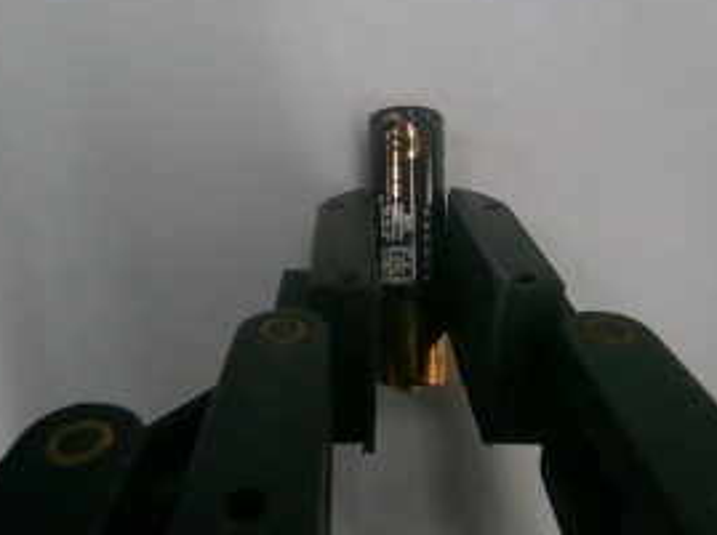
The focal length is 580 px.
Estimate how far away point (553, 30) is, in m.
0.117
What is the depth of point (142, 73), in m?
0.121
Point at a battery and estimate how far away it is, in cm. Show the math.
Location: (406, 129)
Endpoints: (405, 107), (416, 386)
Size in the image = sqrt((416 - 405)^2 + (386 - 107)^2) = 279 px
Actual size ≈ 4.5 cm
Distance = focal length * actual size / size in the image = 580 * 4.5 / 279 = 9.4 cm
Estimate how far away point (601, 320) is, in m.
0.072
